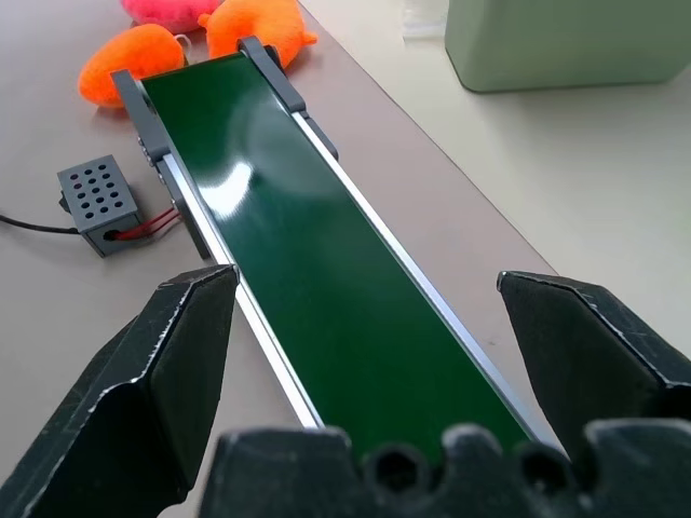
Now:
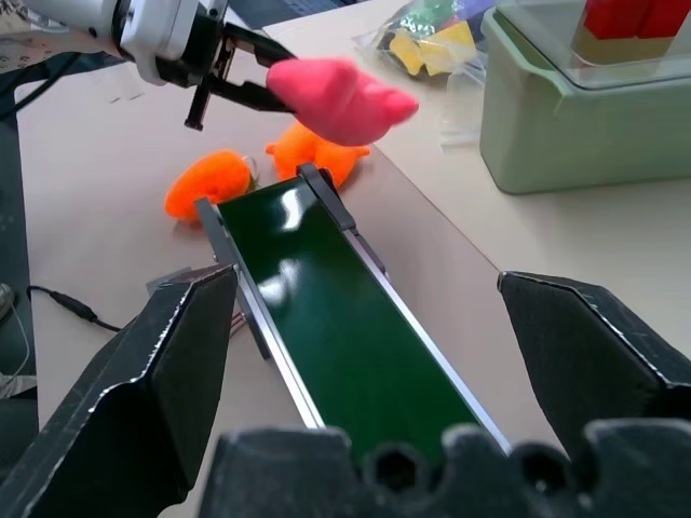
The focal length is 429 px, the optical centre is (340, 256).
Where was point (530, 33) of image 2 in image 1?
out of view
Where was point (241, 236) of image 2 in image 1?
[172, 118]
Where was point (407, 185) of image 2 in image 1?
[365, 78]
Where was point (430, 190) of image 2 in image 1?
[389, 85]
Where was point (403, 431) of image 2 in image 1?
[357, 323]
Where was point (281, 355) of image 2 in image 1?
[220, 246]
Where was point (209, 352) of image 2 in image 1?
on the gripper
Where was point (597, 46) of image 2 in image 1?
out of view
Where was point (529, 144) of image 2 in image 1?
[500, 29]
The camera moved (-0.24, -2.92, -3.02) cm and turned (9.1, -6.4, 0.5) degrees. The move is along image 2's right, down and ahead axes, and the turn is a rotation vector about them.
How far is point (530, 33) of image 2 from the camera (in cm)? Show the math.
Same point in image 1: out of view, so can't triangulate
Estimated depth: about 36.4 cm
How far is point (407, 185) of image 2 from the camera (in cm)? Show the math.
Same point in image 1: (365, 78)
Lens distortion: small
With the camera's turn undone = (365, 78) rotated by (-9.1, 6.4, -0.5) degrees = (410, 152)
Disparity in y = 152 - 185 = -33 px
Pixels from centre = 152 - 256 = -104 px
Depth = (focal length * move down - pixels from centre * move ahead) / disparity = (429 * (-2.92) - (-104) * (-3.02)) / (-33) = (-1252.68 - 314.08) / (-33) = -1566.76 / (-33) = 47.5 cm
